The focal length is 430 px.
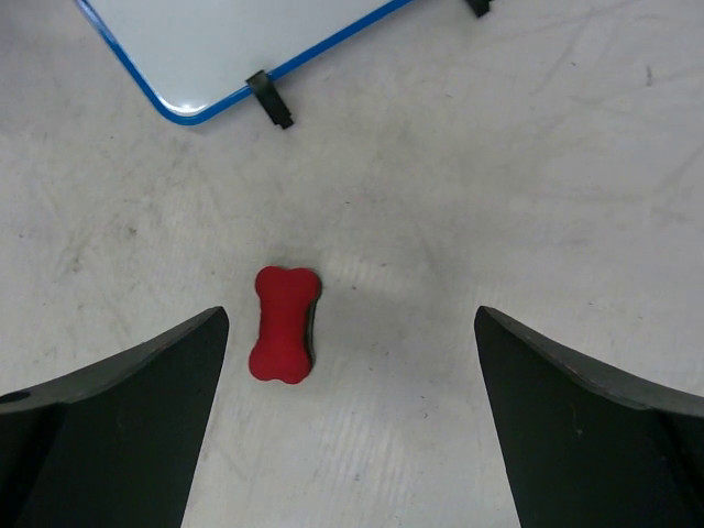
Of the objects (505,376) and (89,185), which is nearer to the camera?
(505,376)

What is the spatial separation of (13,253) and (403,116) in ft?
0.98

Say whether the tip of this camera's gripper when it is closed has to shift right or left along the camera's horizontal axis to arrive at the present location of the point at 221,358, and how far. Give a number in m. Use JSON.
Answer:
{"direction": "left", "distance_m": 0.044}

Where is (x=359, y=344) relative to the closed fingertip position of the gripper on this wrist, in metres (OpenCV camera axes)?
(0.005, 0.031, 0.129)

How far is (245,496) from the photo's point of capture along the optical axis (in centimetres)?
28.2

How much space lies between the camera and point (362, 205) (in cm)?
28.2

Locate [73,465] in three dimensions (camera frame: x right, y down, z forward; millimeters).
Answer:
(-46, 32, 70)

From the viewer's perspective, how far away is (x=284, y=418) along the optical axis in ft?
0.93

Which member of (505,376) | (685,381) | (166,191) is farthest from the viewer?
(166,191)

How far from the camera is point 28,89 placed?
12.49 inches

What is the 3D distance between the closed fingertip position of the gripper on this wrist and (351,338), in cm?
13.2

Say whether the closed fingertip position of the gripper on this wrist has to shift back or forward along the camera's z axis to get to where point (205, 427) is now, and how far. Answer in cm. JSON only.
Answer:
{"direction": "back", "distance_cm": 1.8}

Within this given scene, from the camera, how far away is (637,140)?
0.27 m

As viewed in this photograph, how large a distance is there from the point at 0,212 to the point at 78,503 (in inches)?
13.08

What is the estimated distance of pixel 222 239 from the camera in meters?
0.29

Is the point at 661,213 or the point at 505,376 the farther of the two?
the point at 661,213

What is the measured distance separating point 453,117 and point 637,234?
0.444 ft

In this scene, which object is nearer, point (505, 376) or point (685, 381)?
point (505, 376)

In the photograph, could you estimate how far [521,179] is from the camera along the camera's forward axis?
27.1 centimetres

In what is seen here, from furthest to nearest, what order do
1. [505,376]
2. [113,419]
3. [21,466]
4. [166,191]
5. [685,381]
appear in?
[166,191], [685,381], [505,376], [113,419], [21,466]

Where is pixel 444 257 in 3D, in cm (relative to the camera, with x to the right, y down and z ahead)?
(5.9, -0.8, 27.4)

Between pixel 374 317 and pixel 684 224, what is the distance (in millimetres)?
198

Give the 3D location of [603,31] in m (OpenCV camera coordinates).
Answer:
(0.159, -0.152, 0.271)

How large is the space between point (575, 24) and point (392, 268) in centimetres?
19.6

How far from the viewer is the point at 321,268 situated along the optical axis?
0.930ft

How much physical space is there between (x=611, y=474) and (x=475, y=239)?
210 millimetres

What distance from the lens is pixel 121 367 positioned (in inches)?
3.59
